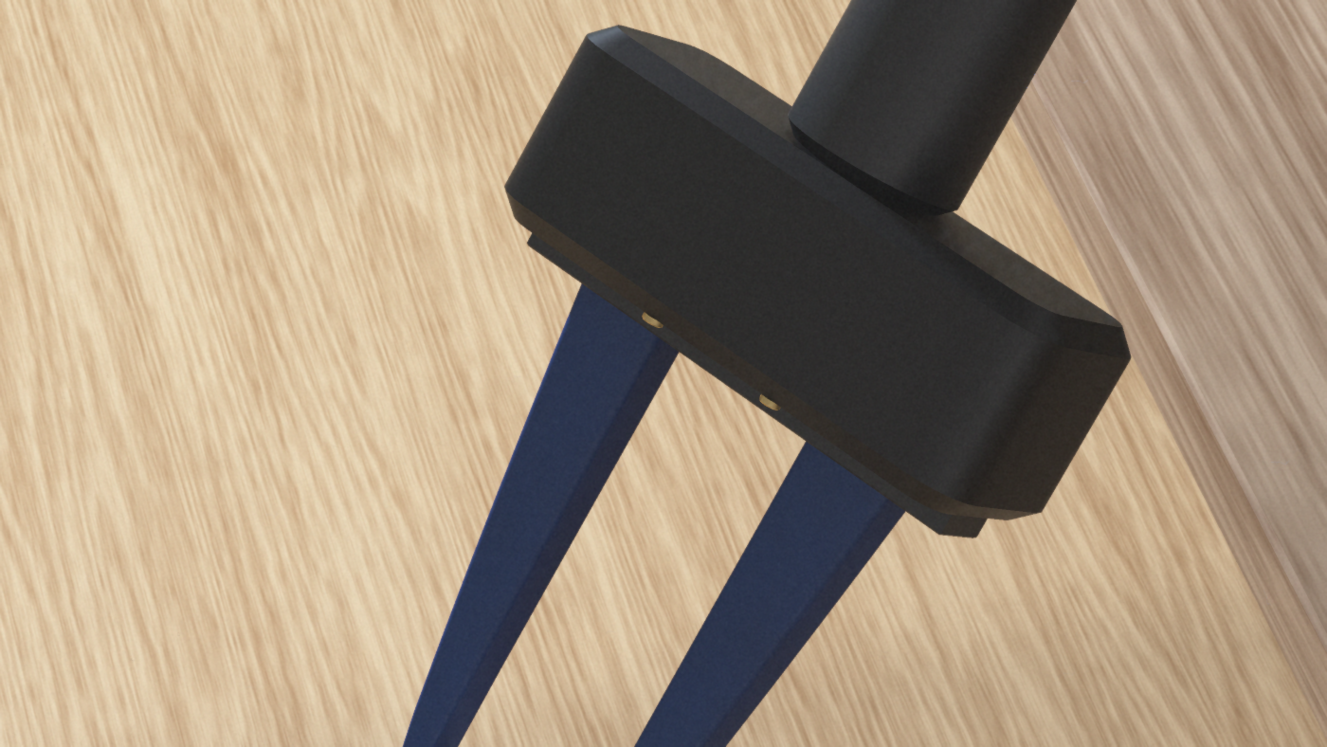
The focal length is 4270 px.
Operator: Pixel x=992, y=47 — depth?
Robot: About 0.88m.
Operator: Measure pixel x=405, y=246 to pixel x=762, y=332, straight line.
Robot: About 1.55m.
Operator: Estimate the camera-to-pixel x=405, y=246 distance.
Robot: About 2.43m.
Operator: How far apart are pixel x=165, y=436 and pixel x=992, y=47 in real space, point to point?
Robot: About 1.46m.
